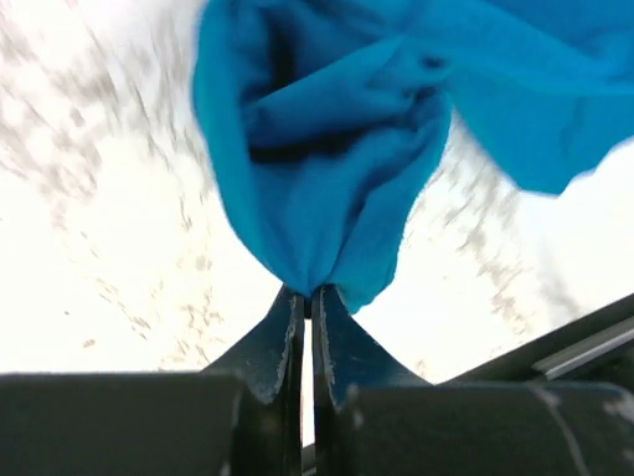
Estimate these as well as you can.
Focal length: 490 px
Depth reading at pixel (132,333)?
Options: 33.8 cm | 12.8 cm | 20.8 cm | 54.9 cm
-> 33.8 cm
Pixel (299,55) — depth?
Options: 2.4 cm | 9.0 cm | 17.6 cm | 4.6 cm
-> 17.6 cm
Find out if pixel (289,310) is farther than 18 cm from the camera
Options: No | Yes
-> No
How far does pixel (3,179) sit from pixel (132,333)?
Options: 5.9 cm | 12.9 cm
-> 12.9 cm
